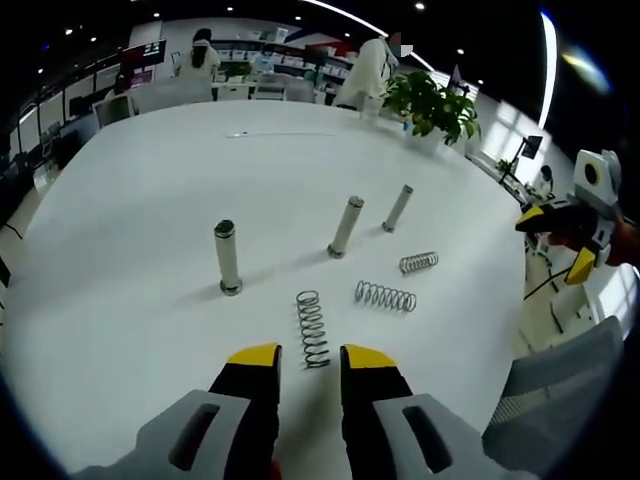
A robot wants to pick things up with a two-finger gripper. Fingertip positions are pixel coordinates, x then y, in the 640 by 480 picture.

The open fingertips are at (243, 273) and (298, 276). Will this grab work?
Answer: No

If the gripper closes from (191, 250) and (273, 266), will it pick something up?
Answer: Yes

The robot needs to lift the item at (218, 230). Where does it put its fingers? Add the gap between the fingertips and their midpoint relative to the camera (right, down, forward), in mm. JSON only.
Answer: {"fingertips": [[201, 243], [259, 287]], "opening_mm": 54, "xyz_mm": [-55, 9, 125]}

